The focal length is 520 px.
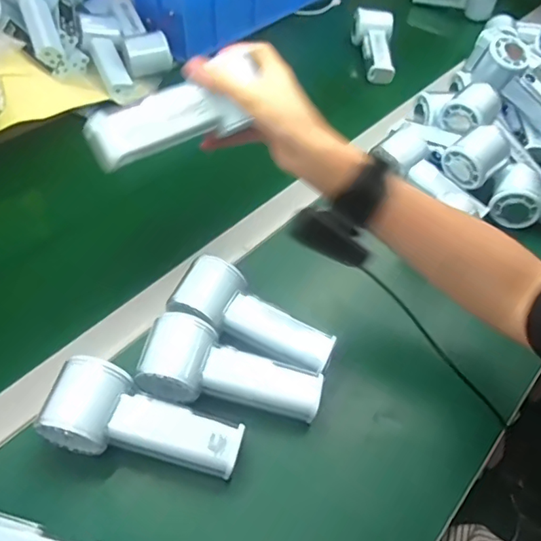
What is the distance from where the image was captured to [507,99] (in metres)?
0.679

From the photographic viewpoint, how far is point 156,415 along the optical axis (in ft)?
1.368

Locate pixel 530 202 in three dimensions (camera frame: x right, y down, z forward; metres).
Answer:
(0.298, -0.078, 0.575)

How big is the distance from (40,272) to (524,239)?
1.881 ft

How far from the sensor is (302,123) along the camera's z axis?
410 mm

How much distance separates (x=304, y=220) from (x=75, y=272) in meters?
0.322

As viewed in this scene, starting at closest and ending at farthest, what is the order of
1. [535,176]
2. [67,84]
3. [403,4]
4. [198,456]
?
[198,456], [535,176], [67,84], [403,4]

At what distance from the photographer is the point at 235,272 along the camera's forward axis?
18.90 inches

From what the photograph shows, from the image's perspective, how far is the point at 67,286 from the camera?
2.017 ft

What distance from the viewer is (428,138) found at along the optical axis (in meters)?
0.634

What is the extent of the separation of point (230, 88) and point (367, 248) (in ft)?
0.568

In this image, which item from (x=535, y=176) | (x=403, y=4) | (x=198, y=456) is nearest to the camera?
(x=198, y=456)

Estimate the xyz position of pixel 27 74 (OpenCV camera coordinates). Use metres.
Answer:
(-0.309, -0.250, 0.653)

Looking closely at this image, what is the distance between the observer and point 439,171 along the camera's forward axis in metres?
0.606

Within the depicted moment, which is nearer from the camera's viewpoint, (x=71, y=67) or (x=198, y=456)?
(x=198, y=456)

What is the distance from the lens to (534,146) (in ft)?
2.207

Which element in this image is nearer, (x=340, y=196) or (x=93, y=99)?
(x=340, y=196)

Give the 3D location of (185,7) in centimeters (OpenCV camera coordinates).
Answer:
(-12.4, -38.5, 73.7)

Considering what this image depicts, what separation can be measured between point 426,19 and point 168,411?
0.968m

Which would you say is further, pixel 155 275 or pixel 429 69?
pixel 429 69

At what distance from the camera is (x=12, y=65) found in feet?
2.110

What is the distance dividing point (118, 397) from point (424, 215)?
0.283m

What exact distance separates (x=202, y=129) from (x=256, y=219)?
16.7 cm
